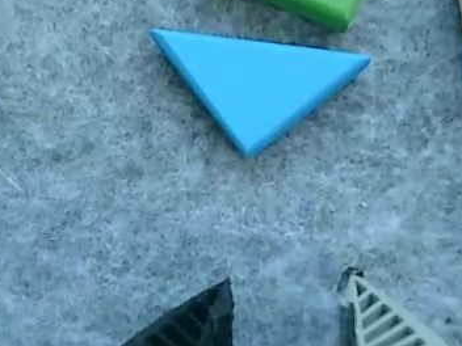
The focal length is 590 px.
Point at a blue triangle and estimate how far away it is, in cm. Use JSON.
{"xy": [257, 84], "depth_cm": 12.2}
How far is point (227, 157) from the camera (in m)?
0.129
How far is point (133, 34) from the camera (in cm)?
13.0
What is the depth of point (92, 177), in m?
0.128
